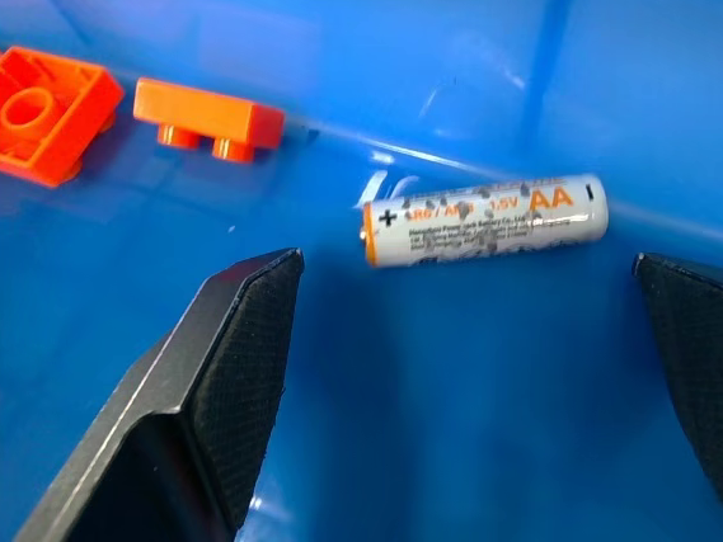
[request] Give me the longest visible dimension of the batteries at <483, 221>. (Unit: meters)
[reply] 0.048 m, roughly.
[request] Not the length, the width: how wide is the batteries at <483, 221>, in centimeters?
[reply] That'd be about 1.4 cm.
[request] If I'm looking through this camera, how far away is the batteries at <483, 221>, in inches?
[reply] It's about 3.8 in away.
